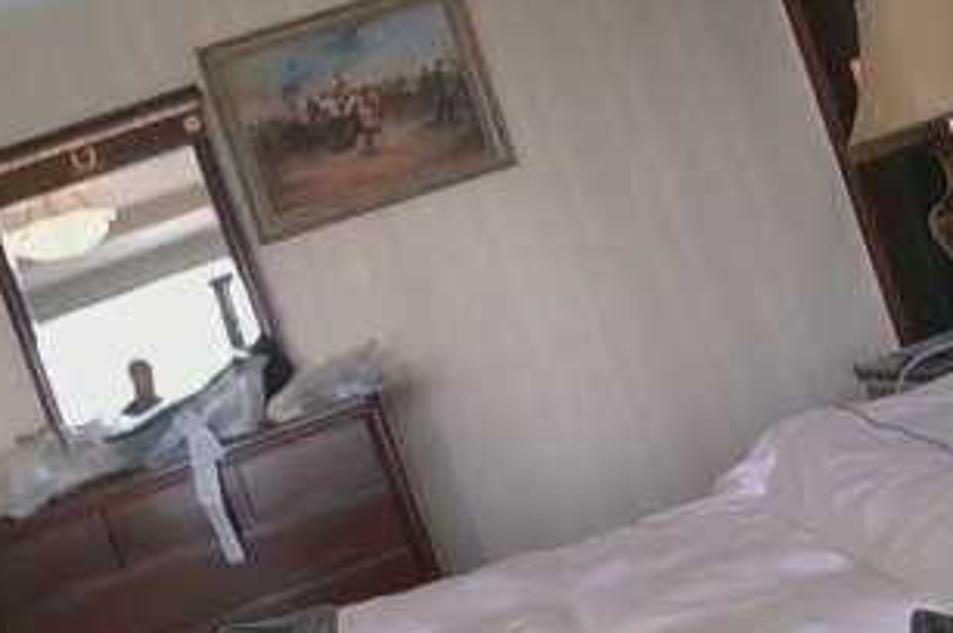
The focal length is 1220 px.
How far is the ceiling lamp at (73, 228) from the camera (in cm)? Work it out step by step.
Physical size: about 28.1 cm
Opposite edges: (10, 228), (110, 228)
Size in the image = 110 - 10 = 100 px
Distance = focal length * physical size / size in the image = 1220 * 28.1 / 100 = 342.8 cm
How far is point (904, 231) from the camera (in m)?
3.711
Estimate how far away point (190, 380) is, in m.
3.564
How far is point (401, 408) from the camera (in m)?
3.680
